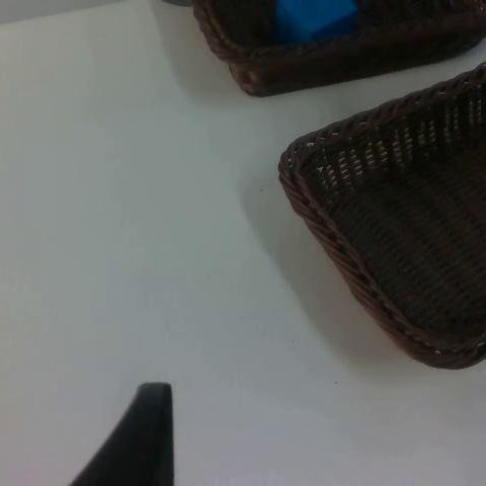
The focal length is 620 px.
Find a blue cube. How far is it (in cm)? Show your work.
Position in the image: (303, 20)
Edges: (275, 21), (355, 21)
Size in the image = 355 - 275 = 80 px
True size ≈ 6.7 cm
Distance from the camera = focal length * true size / size in the image = 620 * 6.7 / 80 = 51.9 cm
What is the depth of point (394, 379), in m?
0.425
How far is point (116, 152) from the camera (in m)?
0.533
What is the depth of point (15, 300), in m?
0.460
